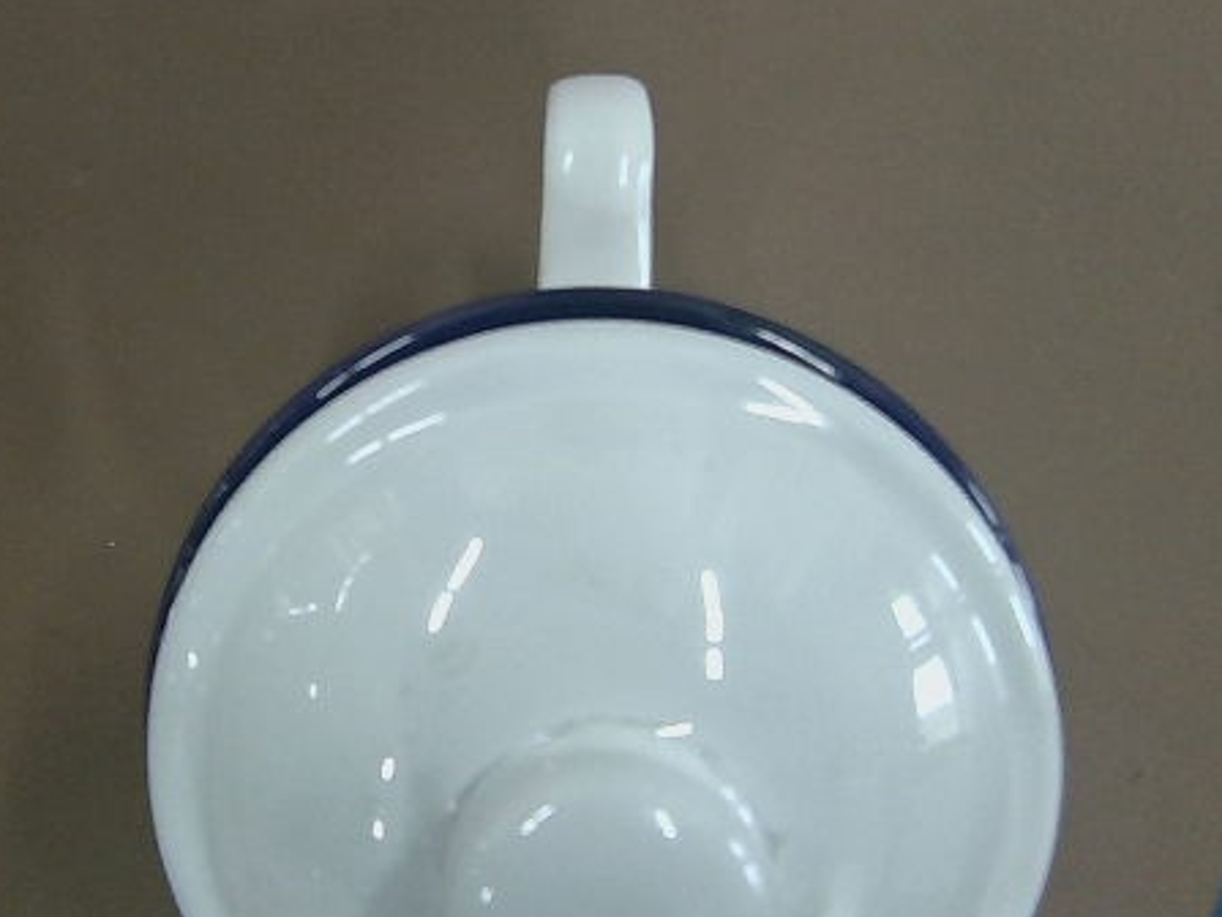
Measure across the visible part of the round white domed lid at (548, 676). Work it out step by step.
Physical size ≈ 9.5 cm
Opposite edges: (154, 676), (1051, 676)
Size in pixels = 1051 - 154 = 897 px
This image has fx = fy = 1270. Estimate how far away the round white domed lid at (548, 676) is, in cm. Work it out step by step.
Distance = focal length · physical size / size in pixels = 1270 · 9.5 / 897 = 13.5 cm
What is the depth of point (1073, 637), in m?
0.245
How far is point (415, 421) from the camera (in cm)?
13.2
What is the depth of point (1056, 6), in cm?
22.9
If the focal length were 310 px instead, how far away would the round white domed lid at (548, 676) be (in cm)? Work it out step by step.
Distance = focal length · physical size / size in pixels = 310 · 9.5 / 897 = 3.3 cm
